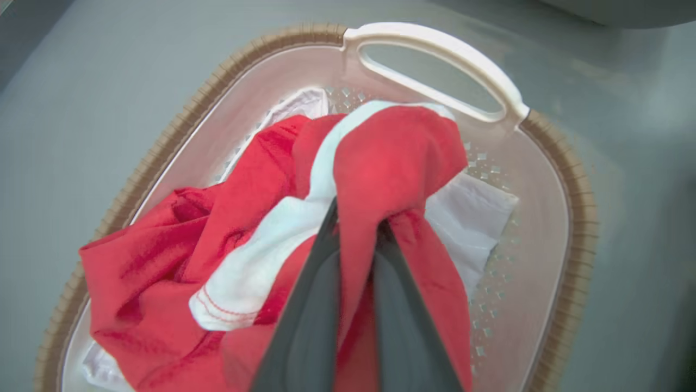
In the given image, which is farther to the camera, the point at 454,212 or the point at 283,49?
the point at 454,212

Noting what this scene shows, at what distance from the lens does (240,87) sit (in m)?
0.195

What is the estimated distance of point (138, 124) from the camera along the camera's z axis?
13.57 inches

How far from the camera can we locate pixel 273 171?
20.8 centimetres

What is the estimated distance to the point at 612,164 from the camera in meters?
0.312

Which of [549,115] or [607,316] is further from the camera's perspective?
[549,115]

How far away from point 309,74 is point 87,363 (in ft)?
0.841

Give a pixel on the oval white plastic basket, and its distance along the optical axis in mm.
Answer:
[576, 207], 139 mm

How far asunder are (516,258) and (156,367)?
0.776 ft

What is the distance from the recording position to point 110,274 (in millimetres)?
158

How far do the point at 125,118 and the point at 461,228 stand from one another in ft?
1.464

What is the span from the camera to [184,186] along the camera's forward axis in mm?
199

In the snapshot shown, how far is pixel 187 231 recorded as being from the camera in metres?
0.192

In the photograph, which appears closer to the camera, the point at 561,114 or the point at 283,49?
the point at 283,49

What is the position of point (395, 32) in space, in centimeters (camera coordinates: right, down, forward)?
(2.6, -10.2, 15.5)

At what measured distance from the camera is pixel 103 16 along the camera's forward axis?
377 mm

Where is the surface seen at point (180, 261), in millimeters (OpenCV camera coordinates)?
(-128, 42, 192)

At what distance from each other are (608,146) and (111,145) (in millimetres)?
653
